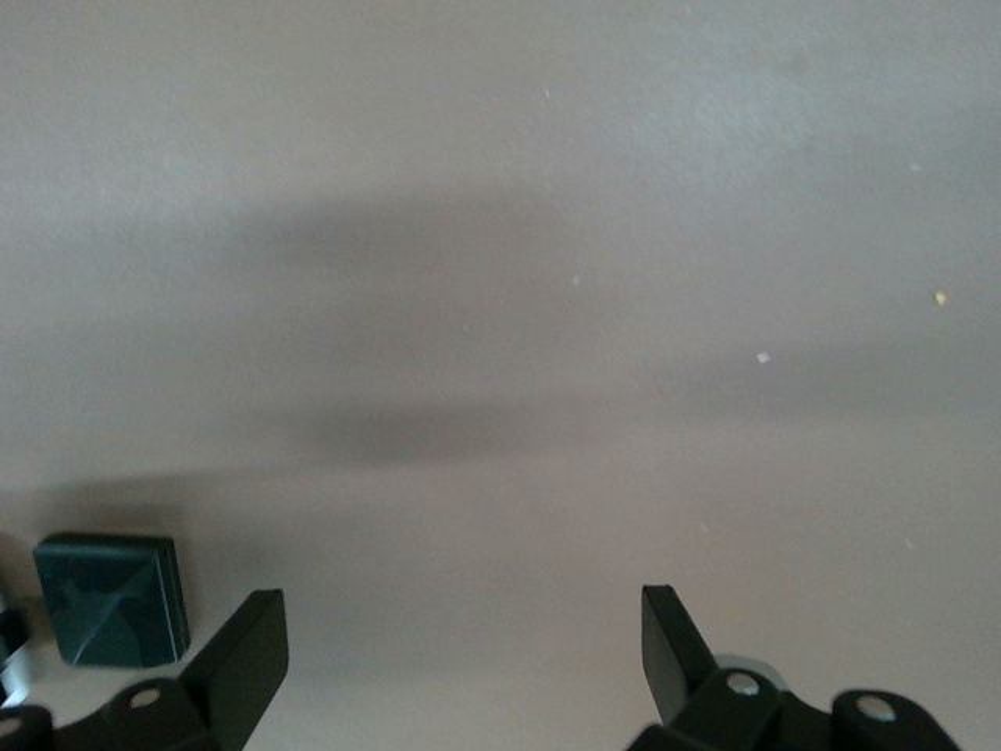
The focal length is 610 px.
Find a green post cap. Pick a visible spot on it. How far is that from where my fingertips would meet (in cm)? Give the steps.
Where the fingertips would meet: at (464, 598), depth ≈ 16.4 cm
Green post cap: at (111, 618), depth ≈ 34.4 cm
Forward = object depth − fingertip depth = 34.4 − 16.4 = 18.0 cm
Right of the fingertips ≈ -21.4 cm
Down from the fingertips ≈ 7.8 cm
Total distance = √(forward² + right² + down²) = √(18.0² + (-21.4)² + 7.8²) = 29.0 cm
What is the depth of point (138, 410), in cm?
31.8
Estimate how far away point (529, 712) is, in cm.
36.9
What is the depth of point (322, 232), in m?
0.283
